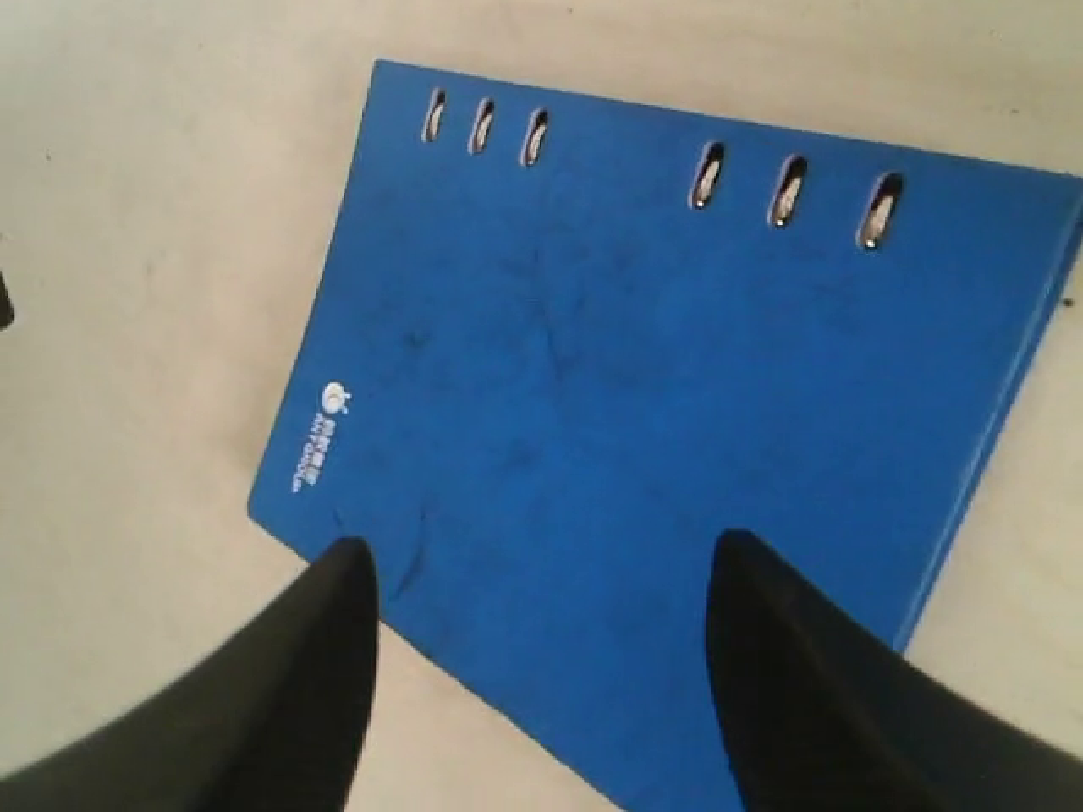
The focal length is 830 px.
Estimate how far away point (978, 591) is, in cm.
16.1
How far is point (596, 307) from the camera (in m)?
0.20
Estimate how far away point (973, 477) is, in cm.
15.6
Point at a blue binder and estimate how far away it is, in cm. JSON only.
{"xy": [615, 330], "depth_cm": 20.2}
